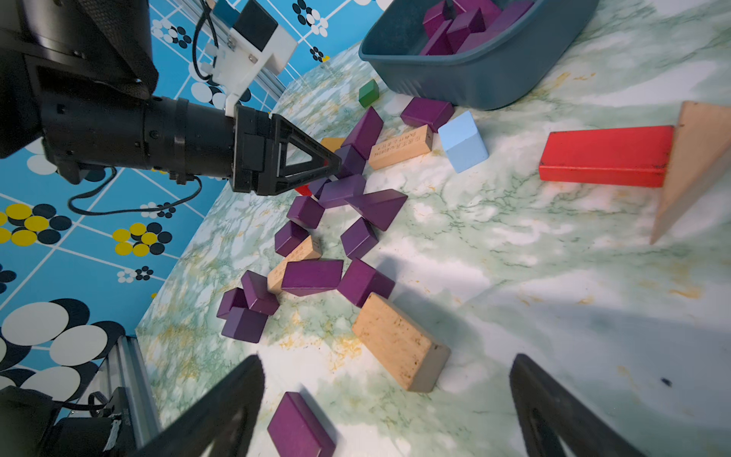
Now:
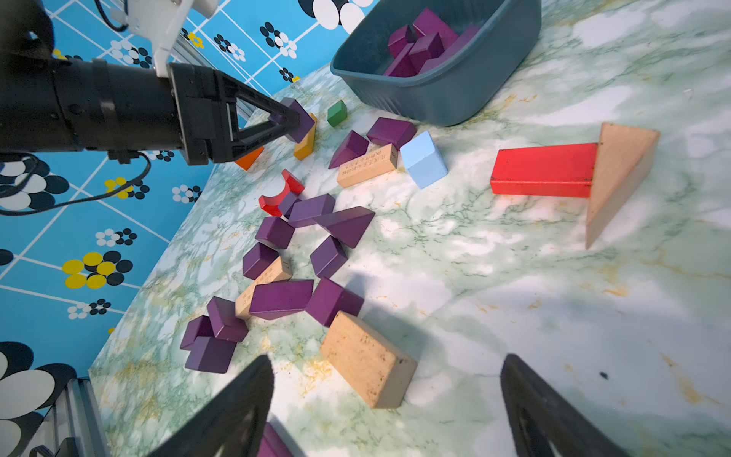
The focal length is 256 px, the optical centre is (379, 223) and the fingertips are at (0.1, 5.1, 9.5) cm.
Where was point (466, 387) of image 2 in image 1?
[503, 379]
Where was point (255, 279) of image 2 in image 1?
[286, 256]
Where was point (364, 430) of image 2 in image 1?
[393, 410]
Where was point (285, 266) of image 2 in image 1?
[315, 245]
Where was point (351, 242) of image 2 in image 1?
[382, 225]
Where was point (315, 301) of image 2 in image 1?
[347, 281]
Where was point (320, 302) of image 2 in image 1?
[351, 282]
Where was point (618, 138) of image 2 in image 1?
[703, 120]
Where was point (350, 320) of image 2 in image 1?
[383, 302]
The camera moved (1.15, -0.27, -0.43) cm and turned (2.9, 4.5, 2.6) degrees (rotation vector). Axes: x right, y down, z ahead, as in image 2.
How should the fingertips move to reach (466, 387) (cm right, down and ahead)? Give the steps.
Match in image 1: (503, 379)
Lens distortion: small
Without the rotation = (503, 379) rotated by (-2.9, -4.5, -2.6) degrees = (490, 386)
Disparity in x = 490 - 466 = 24 px
Pixels from centre = 490 - 379 = 111 px
Depth = (focal length * move right - pixels from centre * move ahead) / disparity = (256 * 1.15 - 111 * (-0.43)) / 24 = (294.4 - (-47.73)) / 24 = 342.13 / 24 = 14.3 cm
Right of the camera: about 4.8 cm
Down from the camera: about 8.6 cm
Offset = (right, down, depth) - fingertips = (4.8, 8.6, 14.3) - (0.1, 5.1, 9.5) = (4.7, 3.5, 4.8) cm
Between the fingers? no
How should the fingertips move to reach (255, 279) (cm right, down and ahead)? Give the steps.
Match in image 1: (286, 256)
Lens distortion: small
Without the rotation = (286, 256) rotated by (-2.9, -4.5, -2.6) degrees = (264, 275)
Disparity in x = 264 - 255 = 9 px, too small to triangulate
Estimated depth: about 28.9 cm
Right of the camera: about -14.1 cm
Down from the camera: about 6.0 cm
Offset = (right, down, depth) - fingertips = (-14.1, 6.0, 28.9) - (0.1, 5.1, 9.5) = (-14.2, 0.9, 19.4) cm
Between the fingers? no
